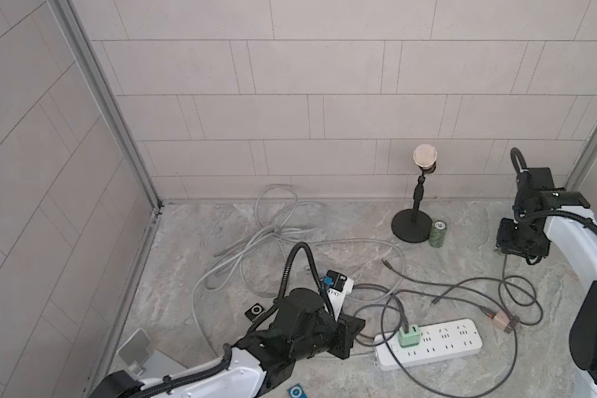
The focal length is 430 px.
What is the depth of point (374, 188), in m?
1.216
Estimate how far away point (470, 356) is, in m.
0.920
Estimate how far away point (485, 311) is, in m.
0.984
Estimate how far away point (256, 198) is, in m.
1.174
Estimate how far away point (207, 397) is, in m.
0.516
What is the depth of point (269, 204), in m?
1.198
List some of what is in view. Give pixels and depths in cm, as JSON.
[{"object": "green charger plug", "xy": [409, 338], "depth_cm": 88.0}, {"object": "beige microphone on stand", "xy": [412, 226], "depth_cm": 113.8}, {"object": "blue mp3 player", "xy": [298, 395], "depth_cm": 85.4}, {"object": "green camouflage tape roll", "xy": [438, 229], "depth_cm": 106.7}]
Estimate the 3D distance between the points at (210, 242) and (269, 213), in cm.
17.4
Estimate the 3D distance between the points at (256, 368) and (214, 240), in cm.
59.3
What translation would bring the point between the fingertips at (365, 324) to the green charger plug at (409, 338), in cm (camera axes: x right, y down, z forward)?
9.3, 4.0, 4.8
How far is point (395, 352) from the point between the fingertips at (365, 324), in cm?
11.5
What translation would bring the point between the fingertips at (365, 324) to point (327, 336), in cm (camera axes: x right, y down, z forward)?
-7.0, 0.0, -10.1
